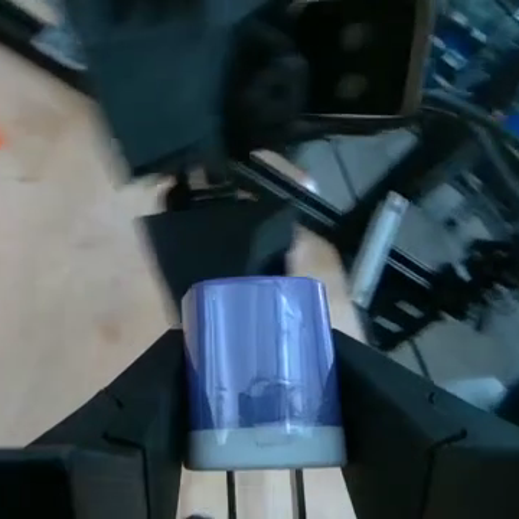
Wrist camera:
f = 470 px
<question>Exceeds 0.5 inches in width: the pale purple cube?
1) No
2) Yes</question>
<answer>2</answer>
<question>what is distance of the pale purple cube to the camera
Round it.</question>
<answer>3 inches</answer>
